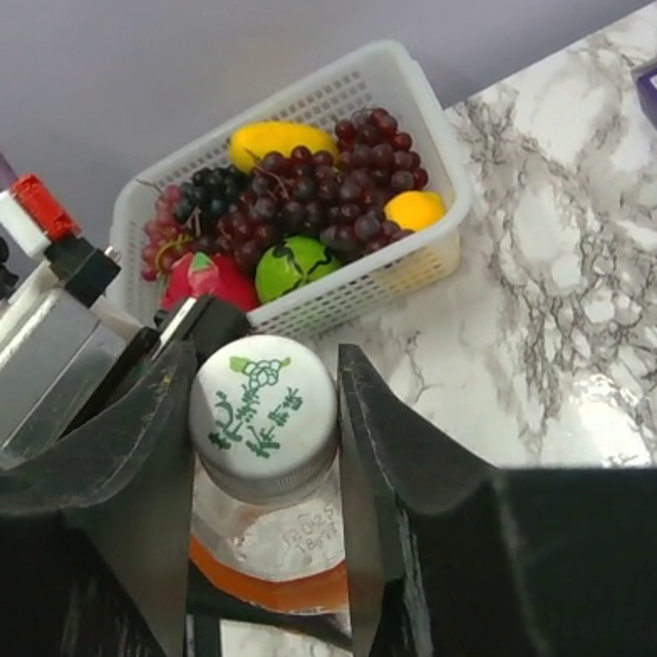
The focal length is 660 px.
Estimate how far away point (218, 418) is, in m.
0.124
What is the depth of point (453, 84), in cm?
73.0
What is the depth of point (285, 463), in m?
0.119
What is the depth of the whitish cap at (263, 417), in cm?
12.6
